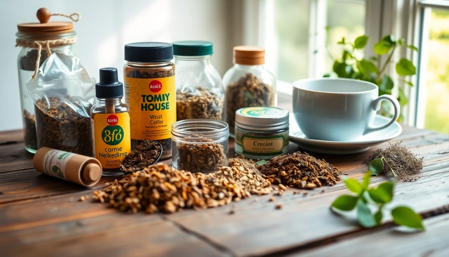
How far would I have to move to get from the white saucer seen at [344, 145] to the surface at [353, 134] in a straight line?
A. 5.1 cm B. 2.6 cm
B
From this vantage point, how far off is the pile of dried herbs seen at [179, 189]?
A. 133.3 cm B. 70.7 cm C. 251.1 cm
B
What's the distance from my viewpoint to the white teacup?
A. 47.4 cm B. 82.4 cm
B
